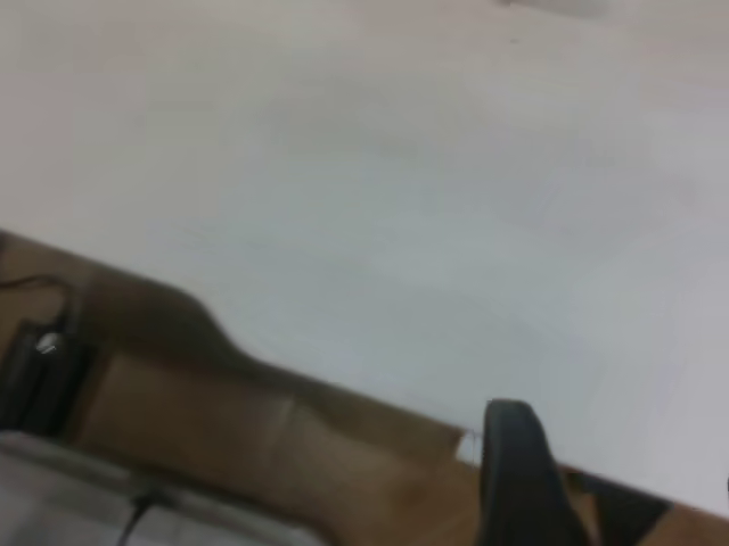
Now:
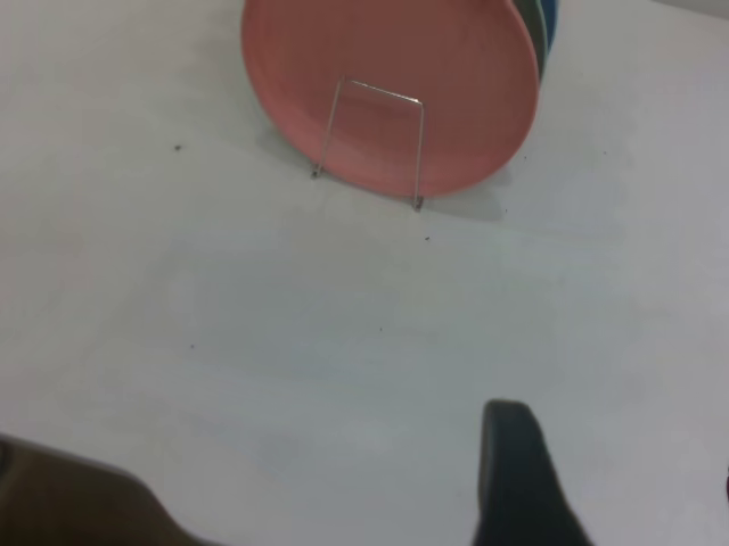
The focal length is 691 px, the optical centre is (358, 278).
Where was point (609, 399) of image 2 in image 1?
[699, 237]
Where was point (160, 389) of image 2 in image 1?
[216, 214]
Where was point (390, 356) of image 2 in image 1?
[457, 184]
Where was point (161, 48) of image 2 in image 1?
out of view
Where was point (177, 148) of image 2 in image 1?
out of view
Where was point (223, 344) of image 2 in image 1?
[279, 167]
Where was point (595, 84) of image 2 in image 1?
out of view
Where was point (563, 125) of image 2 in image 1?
out of view
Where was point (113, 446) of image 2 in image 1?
[173, 270]
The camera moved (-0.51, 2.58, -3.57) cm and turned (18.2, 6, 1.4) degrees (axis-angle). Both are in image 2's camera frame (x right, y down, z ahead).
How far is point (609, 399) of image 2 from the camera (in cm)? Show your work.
In image 1: (699, 237)
Lens distortion: small
With the camera's turn undone = (699, 237) rotated by (-18.2, -6, -1.4) degrees = (623, 450)
Shift in y = 450 - 399 = 51 px
Pixels from centre = 450 - 278 = 172 px
Depth = (focal length * move down - pixels from centre * move ahead) / shift = (691 * 2.58 - 172 * (-3.57)) / 51 = (1782.78 - (-614.04)) / 51 = 2396.82 / 51 = 47.0 cm
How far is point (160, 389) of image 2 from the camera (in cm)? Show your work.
In image 1: (216, 214)
Lens distortion: small
With the camera's turn undone = (216, 214) rotated by (-18.2, -6, -1.4) degrees = (135, 443)
Shift in y = 443 - 389 = 54 px
Pixels from centre = 443 - 278 = 165 px
Depth = (focal length * move down - pixels from centre * move ahead) / shift = (691 * 2.58 - 165 * (-3.57)) / 54 = (1782.78 - (-589.05)) / 54 = 2371.83 / 54 = 43.9 cm
